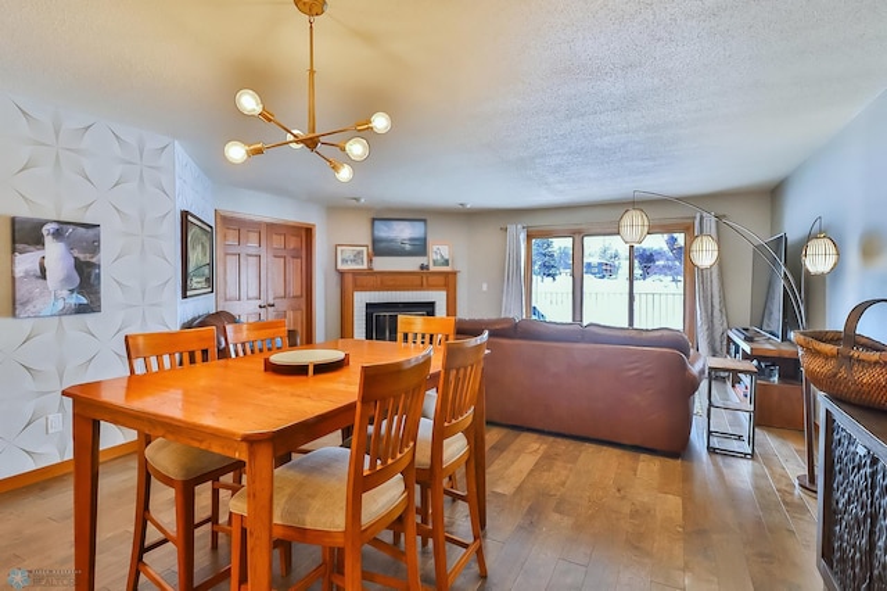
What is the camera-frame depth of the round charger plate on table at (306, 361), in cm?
181.3
